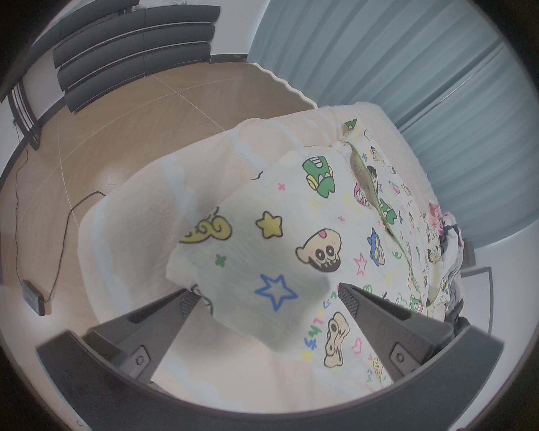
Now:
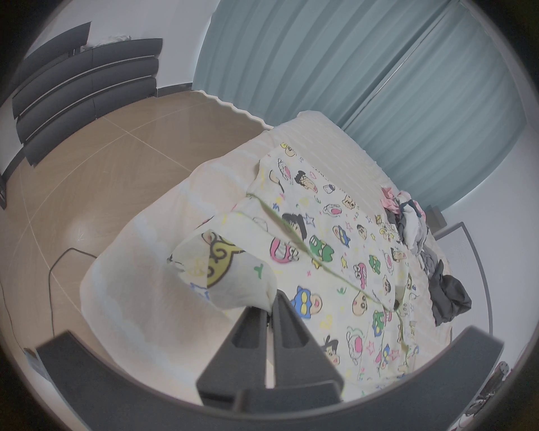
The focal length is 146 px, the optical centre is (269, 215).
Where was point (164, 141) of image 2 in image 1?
[212, 105]
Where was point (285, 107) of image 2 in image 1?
[341, 94]
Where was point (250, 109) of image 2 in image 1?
[304, 90]
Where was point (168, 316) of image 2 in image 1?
[170, 285]
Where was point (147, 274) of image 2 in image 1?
[158, 221]
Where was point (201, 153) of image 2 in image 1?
hidden
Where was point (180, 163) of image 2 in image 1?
[225, 128]
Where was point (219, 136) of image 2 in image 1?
[269, 110]
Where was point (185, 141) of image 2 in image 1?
[233, 109]
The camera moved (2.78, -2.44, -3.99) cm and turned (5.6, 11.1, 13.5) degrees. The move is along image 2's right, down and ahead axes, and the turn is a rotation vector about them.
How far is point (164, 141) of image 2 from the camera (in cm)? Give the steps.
Match in image 1: (212, 105)
Lens distortion: too large to triangulate
Estimated depth ≈ 72.0 cm
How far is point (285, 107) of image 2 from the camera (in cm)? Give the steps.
Match in image 1: (341, 94)
Lens distortion: too large to triangulate
Estimated depth ≈ 118.6 cm
